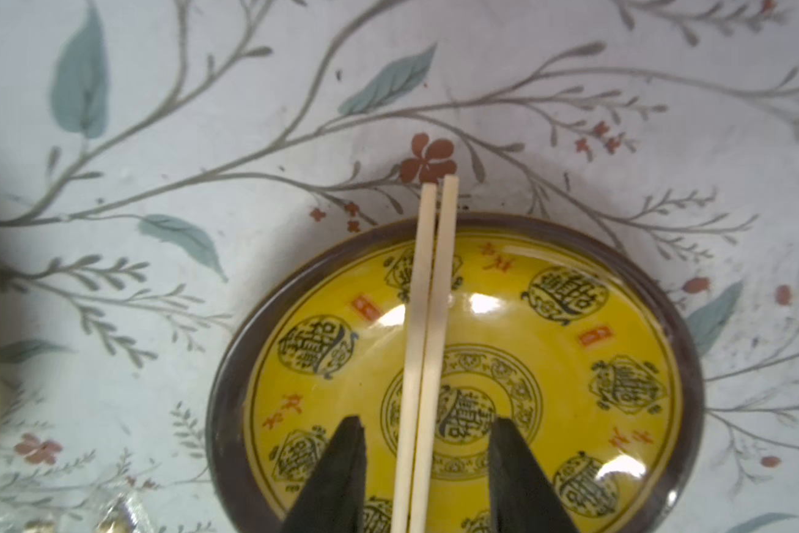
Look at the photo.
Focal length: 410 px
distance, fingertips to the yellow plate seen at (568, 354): 6.1 centimeters
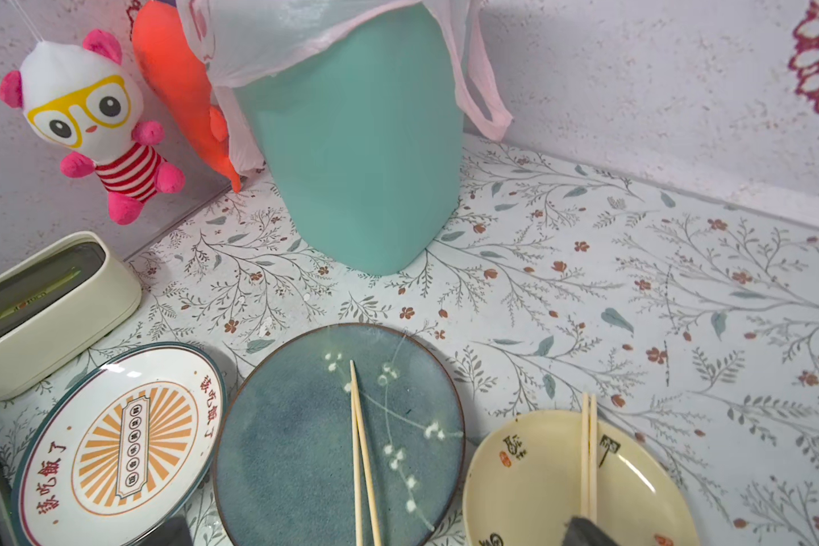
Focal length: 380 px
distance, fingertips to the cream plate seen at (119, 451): 38.0 centimeters
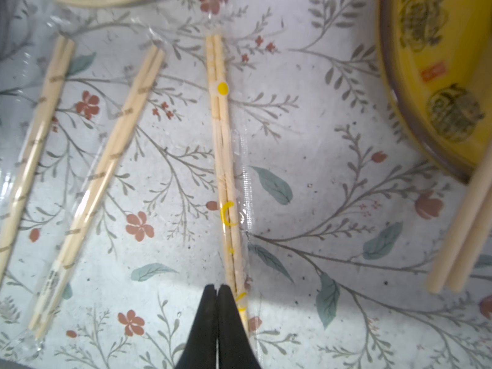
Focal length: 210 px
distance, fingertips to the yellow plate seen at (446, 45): 14.4 centimeters
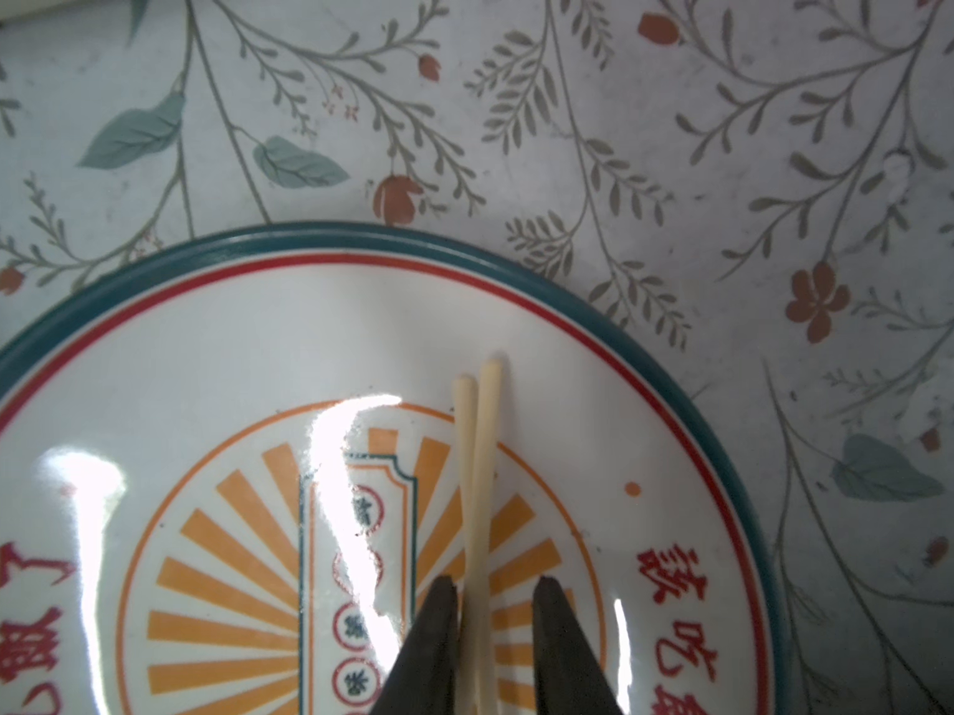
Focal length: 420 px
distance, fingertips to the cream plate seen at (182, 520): 8.0 centimeters
